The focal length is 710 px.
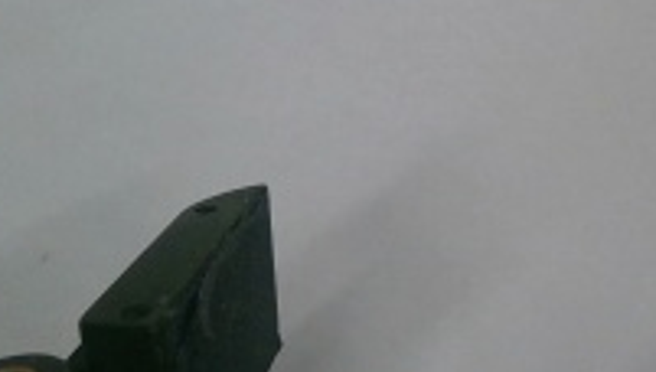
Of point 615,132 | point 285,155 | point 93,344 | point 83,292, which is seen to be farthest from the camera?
point 615,132

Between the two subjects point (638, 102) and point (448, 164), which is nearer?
point (448, 164)

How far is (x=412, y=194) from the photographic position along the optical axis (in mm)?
164

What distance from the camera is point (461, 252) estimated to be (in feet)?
0.525

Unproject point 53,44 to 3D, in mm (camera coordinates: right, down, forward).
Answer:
(-57, -30, 163)

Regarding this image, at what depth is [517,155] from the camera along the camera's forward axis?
17.6 centimetres

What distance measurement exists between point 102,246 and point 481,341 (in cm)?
8.0

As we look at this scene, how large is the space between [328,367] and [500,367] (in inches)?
1.50

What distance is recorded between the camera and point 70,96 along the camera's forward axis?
0.158 metres

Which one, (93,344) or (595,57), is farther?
(595,57)

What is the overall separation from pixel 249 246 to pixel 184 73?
83mm

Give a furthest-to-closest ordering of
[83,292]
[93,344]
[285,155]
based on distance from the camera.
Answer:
[285,155] > [83,292] > [93,344]

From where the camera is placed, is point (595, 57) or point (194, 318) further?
point (595, 57)

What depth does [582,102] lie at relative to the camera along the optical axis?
0.189 metres

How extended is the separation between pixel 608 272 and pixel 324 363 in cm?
7.5

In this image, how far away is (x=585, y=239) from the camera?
0.169 m

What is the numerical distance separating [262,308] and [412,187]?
0.074 m

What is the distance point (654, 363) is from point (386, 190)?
76mm

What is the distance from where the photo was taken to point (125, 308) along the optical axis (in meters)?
0.072

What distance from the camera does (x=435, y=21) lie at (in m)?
0.191

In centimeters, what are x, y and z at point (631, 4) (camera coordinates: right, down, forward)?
(9.5, -5.7, 21.3)

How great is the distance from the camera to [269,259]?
105mm

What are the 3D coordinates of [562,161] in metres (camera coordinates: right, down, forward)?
(0.061, -0.006, 0.178)
